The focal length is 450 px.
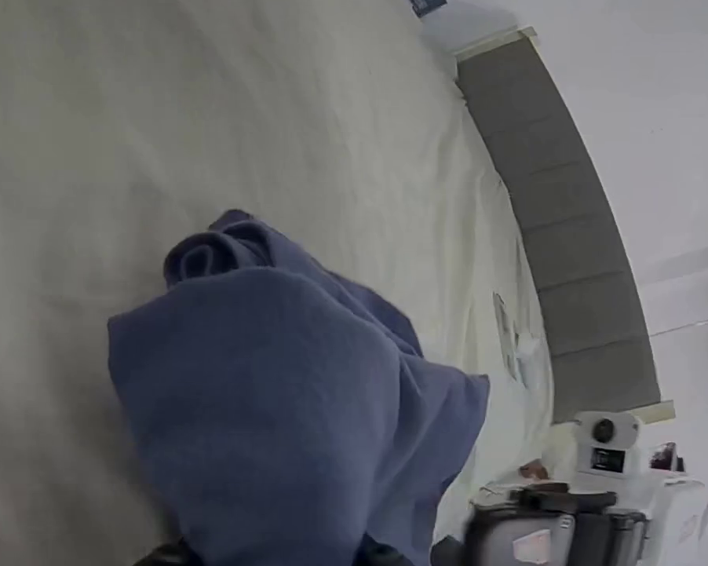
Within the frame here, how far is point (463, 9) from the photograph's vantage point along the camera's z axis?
1239 mm

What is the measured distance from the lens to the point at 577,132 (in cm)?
114.6

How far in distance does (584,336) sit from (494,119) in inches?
26.12

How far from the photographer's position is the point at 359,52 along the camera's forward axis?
1.404 feet

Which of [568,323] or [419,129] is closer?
[419,129]

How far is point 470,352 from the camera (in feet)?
1.64

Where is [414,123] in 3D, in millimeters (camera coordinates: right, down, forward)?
(79, -198, 536)

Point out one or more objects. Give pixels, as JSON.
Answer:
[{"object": "shirt", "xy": [257, 381]}]

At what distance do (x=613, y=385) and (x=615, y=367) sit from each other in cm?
4.4

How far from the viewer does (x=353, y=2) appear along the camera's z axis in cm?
48.4

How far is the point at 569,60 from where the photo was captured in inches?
58.34

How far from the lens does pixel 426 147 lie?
0.55 metres

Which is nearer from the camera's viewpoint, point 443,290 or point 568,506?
point 568,506

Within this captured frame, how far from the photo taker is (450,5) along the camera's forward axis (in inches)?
48.31

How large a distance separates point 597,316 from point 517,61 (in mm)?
812

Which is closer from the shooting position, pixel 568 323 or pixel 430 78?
pixel 430 78

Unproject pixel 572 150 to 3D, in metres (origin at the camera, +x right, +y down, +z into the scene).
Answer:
(0.615, -0.375, 1.138)

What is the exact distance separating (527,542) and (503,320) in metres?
0.58
